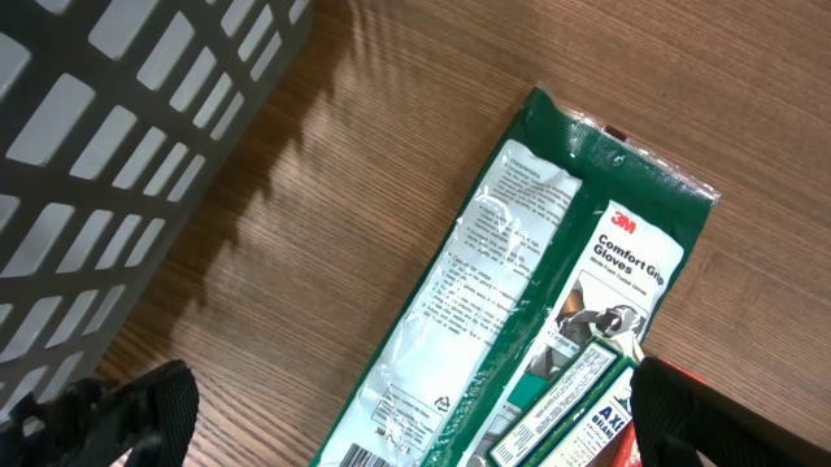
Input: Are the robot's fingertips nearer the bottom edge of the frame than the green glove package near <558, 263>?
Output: yes
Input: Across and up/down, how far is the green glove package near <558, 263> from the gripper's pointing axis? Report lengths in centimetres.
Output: right by 8.1 cm, then down by 4.8 cm
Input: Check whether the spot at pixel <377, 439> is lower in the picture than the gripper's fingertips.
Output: yes
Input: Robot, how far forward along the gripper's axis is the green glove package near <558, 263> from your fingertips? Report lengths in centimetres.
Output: 13.7 cm
